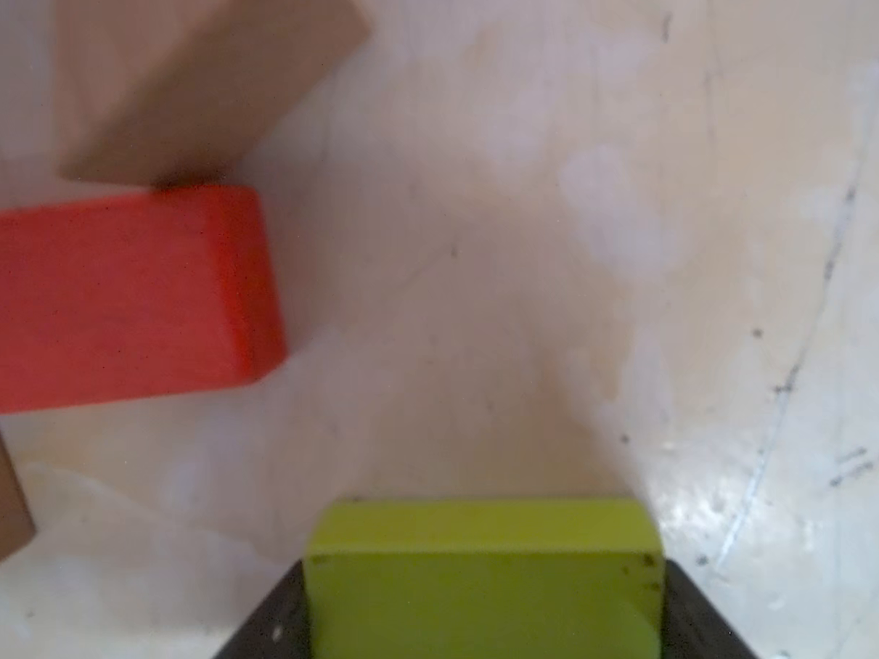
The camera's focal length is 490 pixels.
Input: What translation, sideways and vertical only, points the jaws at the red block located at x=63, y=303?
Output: left by 64mm; up by 55mm
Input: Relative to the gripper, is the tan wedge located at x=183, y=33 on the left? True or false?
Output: true
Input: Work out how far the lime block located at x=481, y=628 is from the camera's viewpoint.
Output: 83mm
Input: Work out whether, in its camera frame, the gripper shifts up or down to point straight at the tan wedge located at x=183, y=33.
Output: up
